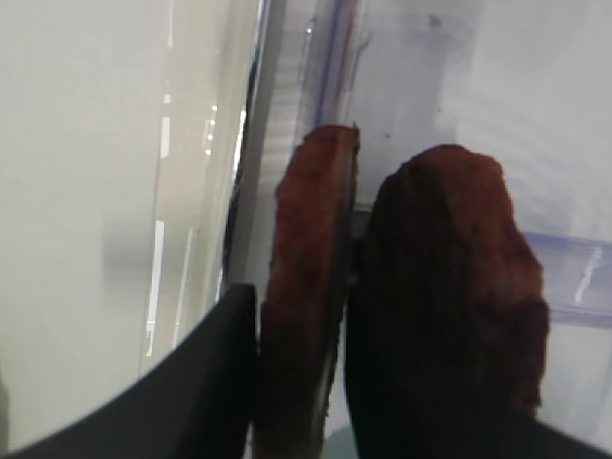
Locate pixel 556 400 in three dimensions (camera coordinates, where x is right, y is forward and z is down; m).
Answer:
(0.104, 0.225, 0.071)

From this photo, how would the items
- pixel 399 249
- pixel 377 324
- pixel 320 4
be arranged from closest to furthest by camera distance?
1. pixel 377 324
2. pixel 399 249
3. pixel 320 4

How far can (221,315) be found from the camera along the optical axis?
0.10 m

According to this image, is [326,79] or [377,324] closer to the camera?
[377,324]

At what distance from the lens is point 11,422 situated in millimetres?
190

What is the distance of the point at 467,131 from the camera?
7.43 inches

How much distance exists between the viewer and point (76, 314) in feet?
0.60

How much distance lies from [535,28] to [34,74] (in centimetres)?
16.5

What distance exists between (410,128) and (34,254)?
13.4 cm

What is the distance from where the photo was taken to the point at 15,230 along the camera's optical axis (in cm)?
17.3

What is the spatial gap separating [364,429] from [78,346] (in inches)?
4.91

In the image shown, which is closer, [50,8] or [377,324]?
[377,324]

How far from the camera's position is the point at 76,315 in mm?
184

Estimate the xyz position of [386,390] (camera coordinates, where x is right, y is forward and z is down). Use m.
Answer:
(0.012, 0.079, 0.024)

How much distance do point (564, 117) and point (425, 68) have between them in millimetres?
56

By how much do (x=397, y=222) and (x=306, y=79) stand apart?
0.06 m

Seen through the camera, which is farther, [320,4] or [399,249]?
[320,4]

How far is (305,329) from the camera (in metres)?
0.10

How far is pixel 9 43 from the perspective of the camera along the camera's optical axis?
15.9 centimetres

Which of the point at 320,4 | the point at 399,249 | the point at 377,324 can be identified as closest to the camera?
the point at 377,324

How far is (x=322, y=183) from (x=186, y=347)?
0.04m

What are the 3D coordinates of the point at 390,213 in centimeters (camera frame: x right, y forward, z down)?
(2.5, 15.9, -0.5)

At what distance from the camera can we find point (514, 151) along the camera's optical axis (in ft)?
0.63
